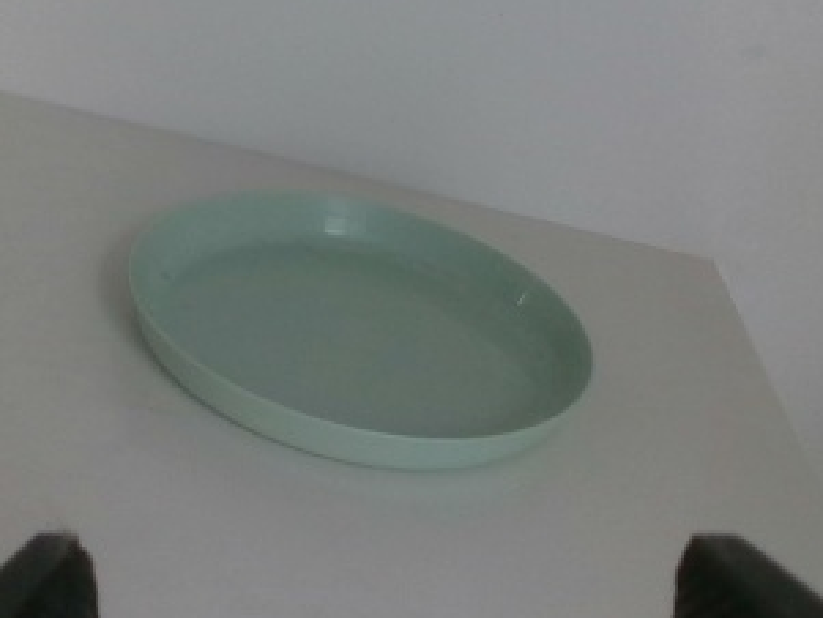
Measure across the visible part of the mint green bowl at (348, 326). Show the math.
Real span ≈ 18.2 cm
Edge pixels: (128, 263), (579, 398)
Span in pixels = √((579 − 128)² + (398 − 263)²) = 471 px
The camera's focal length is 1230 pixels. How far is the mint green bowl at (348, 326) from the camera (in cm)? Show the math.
Distance = focal length × real span ÷ span in pixels = 1230 × 18.2 ÷ 471 = 47.5 cm
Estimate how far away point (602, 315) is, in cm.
57.2
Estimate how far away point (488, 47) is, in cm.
62.1
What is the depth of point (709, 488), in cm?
45.7
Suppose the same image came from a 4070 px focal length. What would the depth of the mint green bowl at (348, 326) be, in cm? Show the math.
Distance = focal length × real span ÷ span in pixels = 4070 × 18.2 ÷ 471 = 157.3 cm
